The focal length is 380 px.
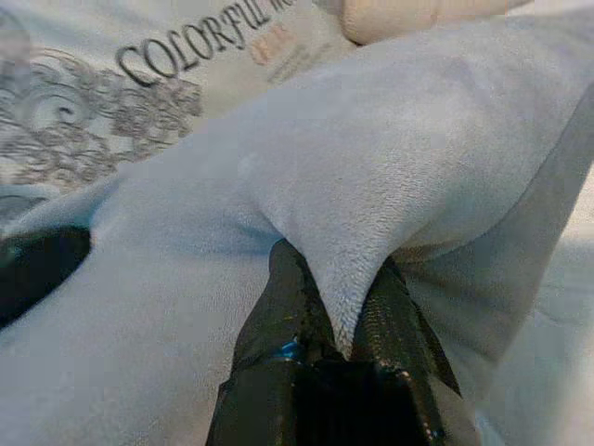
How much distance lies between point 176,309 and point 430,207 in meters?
0.075

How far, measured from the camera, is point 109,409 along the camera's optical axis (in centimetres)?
8.7

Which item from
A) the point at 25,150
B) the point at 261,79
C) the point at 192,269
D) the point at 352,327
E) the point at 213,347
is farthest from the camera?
the point at 261,79

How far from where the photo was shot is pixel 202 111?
55.0 cm

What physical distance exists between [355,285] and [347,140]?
0.041m

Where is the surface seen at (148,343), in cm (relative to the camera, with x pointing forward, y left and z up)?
(10.1, 4.0, -3.3)

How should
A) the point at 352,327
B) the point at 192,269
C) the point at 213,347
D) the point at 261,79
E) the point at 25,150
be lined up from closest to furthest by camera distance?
the point at 352,327
the point at 213,347
the point at 192,269
the point at 25,150
the point at 261,79

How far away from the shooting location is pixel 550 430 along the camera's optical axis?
0.238 meters

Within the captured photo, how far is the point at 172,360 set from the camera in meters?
0.094

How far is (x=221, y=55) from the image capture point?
2.012 ft

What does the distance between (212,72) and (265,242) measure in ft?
1.813

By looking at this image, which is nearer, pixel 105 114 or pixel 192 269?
pixel 192 269

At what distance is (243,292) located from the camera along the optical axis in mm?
103

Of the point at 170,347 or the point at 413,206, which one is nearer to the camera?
the point at 413,206

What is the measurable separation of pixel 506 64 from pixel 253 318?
14.5cm

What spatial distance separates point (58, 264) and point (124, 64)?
40.9 cm

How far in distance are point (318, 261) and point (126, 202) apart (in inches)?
4.31

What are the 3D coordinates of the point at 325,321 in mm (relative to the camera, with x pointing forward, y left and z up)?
(65, -5, -17)

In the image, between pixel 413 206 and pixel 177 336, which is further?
pixel 177 336

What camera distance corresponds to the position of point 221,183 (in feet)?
0.392

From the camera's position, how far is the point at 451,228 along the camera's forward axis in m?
0.088

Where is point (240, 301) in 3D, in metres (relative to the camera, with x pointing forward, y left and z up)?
(0.102, 0.015, -0.022)

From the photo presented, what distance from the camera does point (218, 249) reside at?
0.116 m
